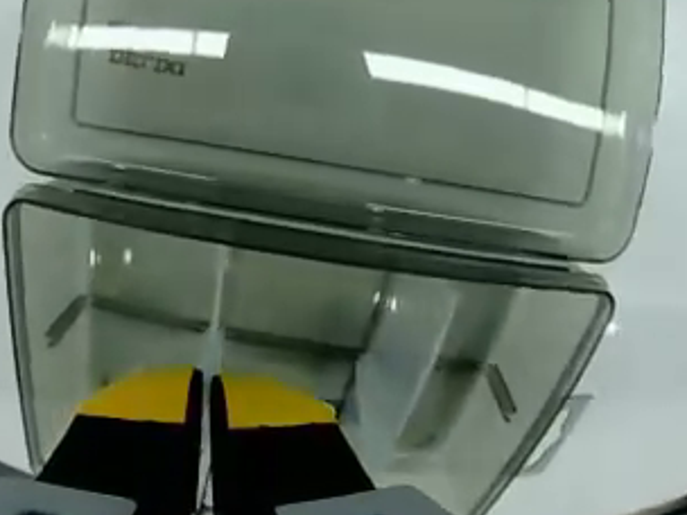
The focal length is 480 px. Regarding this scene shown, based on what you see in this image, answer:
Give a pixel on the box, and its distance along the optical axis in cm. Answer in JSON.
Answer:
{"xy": [37, 308], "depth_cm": 11.6}

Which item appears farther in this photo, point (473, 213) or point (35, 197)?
point (473, 213)

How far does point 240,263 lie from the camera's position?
15.4 cm

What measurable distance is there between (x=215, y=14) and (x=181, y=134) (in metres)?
0.03

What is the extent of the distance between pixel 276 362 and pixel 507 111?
114mm

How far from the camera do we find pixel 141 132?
106 millimetres

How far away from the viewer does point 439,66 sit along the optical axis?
0.11 metres

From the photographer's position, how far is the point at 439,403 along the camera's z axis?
184 mm

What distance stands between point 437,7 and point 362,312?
0.10 m

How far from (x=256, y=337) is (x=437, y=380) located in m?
0.07

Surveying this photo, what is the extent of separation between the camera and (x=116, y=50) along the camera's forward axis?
0.318ft

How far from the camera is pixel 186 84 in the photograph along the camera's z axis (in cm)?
10.3

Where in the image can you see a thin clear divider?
(211,308)

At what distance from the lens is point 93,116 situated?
102mm

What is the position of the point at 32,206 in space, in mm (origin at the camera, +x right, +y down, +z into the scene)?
(-76, -10, 100)

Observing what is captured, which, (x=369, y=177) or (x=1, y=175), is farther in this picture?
(x=1, y=175)

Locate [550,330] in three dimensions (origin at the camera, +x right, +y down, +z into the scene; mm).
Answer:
(66, 25, 141)

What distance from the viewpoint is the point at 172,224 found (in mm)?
98

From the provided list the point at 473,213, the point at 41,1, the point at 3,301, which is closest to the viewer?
the point at 41,1
